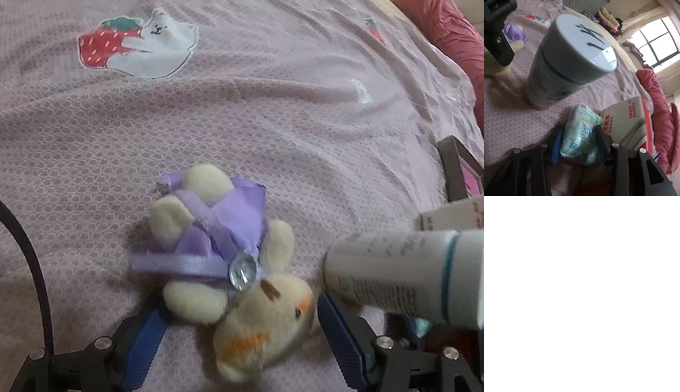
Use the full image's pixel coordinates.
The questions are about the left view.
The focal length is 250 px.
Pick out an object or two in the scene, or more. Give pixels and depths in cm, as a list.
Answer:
- white canister (411,274): 9.4 cm
- cream plush bear (225,266): 9.3 cm
- pink bedspread (208,112): 14.0 cm

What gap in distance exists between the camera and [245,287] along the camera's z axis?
3.79 inches

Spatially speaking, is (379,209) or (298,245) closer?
(298,245)

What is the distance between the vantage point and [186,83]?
136mm

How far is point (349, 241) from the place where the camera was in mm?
146

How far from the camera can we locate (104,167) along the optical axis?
11.0 cm

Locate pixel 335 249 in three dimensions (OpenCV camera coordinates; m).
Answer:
(0.061, 0.033, 0.151)

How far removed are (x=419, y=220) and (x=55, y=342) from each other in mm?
301

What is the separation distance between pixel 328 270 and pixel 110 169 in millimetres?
139

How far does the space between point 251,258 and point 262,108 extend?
10.2cm

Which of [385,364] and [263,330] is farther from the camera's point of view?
[263,330]

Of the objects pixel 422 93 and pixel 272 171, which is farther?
pixel 422 93

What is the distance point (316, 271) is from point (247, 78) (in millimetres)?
135

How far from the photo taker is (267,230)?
0.379ft

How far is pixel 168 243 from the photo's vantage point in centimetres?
8.8

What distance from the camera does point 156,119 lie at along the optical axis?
0.13 m

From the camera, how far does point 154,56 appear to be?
0.14 metres

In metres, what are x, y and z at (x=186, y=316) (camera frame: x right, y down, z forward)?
(-0.023, 0.049, 0.092)
